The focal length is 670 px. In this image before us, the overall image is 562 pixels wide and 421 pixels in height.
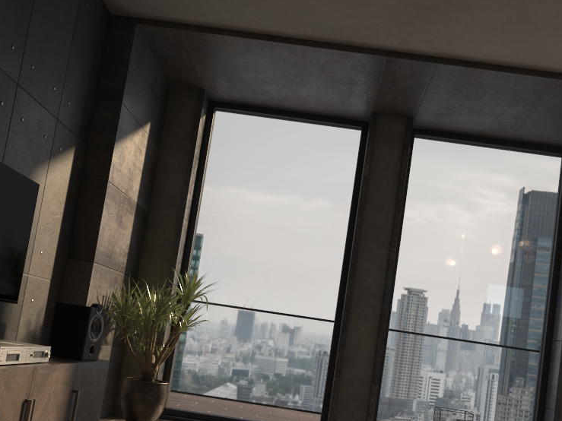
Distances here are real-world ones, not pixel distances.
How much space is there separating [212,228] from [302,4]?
2.45 metres

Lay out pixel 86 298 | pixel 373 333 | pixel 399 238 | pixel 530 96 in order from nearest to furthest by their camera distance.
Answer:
pixel 86 298
pixel 530 96
pixel 373 333
pixel 399 238

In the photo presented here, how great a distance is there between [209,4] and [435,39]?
1.58 m

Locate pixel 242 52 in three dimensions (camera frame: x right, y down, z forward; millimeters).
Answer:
(-292, -1219, 5363)

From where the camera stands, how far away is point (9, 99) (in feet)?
12.4

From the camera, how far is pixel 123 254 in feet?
18.1

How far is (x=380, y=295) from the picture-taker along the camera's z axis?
5868mm

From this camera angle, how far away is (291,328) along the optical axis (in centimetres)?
611

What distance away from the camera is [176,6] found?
193 inches

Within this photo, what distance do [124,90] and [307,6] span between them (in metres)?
1.48

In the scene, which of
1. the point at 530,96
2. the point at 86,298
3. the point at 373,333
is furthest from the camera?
the point at 373,333

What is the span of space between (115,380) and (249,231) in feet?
5.91

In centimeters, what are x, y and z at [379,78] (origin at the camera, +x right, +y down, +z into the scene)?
(79, -104, 544)

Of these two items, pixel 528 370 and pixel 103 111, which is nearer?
pixel 103 111

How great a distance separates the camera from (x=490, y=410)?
5881 mm

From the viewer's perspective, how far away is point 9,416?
2.98 m

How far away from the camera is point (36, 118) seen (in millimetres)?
4133

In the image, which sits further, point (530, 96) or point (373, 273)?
point (373, 273)

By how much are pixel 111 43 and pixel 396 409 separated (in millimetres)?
3881

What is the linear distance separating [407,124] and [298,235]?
4.64ft

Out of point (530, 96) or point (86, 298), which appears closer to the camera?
point (86, 298)

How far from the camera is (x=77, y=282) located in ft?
15.8

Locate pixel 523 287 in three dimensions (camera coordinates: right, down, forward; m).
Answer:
(2.23, 0.71, 6.09)
